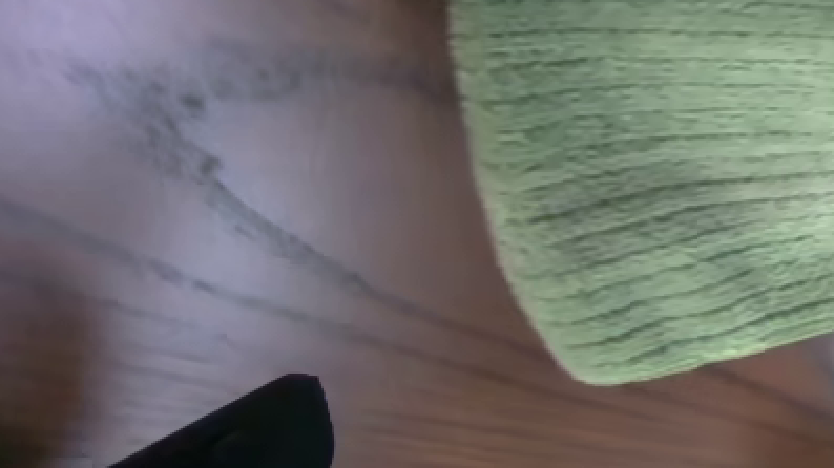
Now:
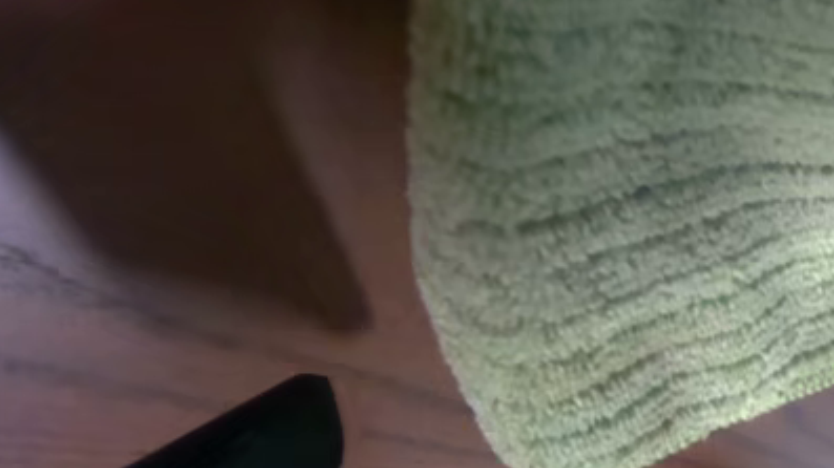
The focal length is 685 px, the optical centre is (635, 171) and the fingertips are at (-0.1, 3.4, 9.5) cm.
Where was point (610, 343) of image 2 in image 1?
[603, 289]
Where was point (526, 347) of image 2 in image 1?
[549, 286]
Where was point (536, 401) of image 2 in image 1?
[564, 320]
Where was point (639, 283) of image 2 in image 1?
[614, 254]
